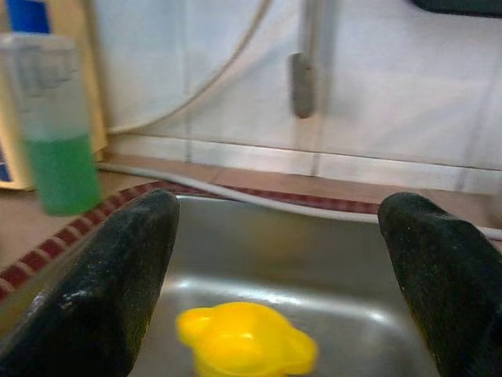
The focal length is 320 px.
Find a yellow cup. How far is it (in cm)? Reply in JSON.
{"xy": [246, 342], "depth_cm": 33.2}
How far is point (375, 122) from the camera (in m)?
0.413
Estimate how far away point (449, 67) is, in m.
0.376
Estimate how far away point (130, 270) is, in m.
0.065
